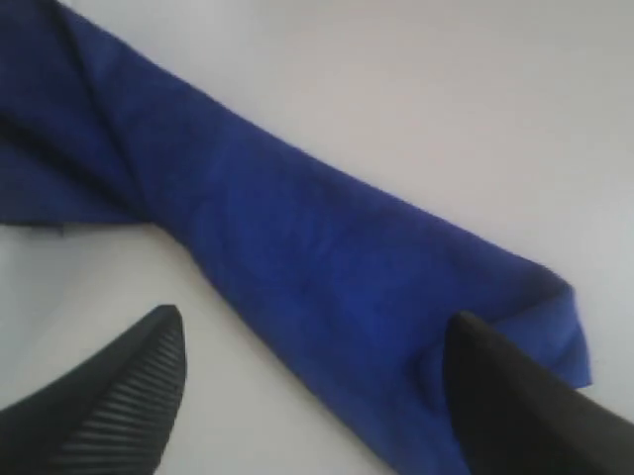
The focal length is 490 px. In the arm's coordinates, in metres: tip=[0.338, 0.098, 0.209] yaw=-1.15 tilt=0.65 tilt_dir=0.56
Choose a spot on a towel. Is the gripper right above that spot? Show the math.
Towel: at (327, 247)
Going straight down, the gripper lands at: (338, 354)
Offset right in the image: about -0.008 m
Offset up in the image: about 0.068 m
Image right, in the arm's axes = (cos(yaw), sin(yaw)) = (cos(-1.15), sin(-1.15)) = (0.408, -0.913)
Image up, in the arm's axes = (-sin(yaw), cos(yaw)) = (0.913, 0.408)
Move = offset right * image right + offset up * image up = -0.008 * (0.408, -0.913) + 0.068 * (0.913, 0.408) = (0.059, 0.035) m
Target = tip + move = (0.338, 0.098) + (0.059, 0.035) = (0.397, 0.133) m
Distance to move = sqrt(0.059^2 + 0.035^2) = 0.069 m
Lined up (within 0.02 m)? 0.069 >= 0.02, so no
